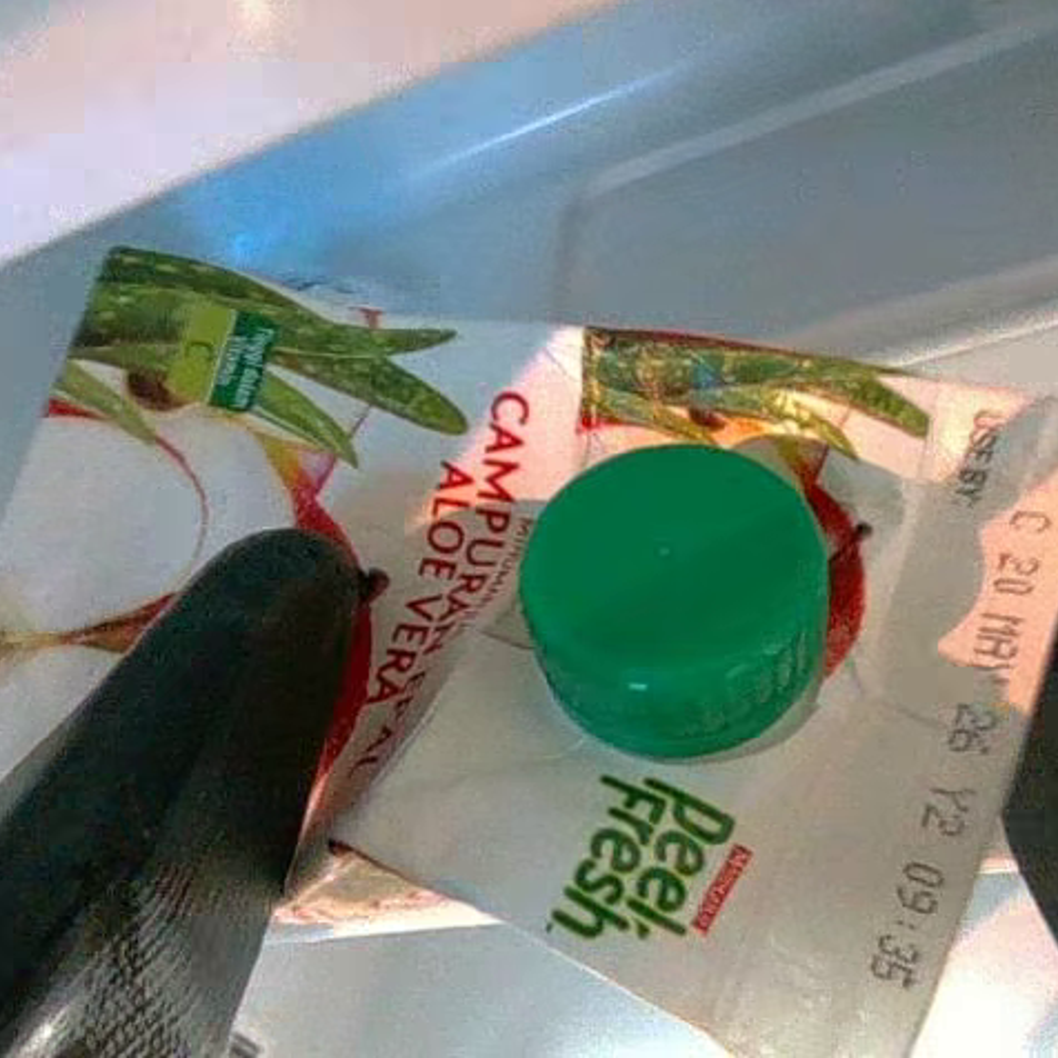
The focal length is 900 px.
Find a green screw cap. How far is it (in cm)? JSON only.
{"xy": [674, 590], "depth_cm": 7.3}
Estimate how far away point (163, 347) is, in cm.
11.6
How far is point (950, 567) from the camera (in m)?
0.085
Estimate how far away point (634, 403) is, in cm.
10.9
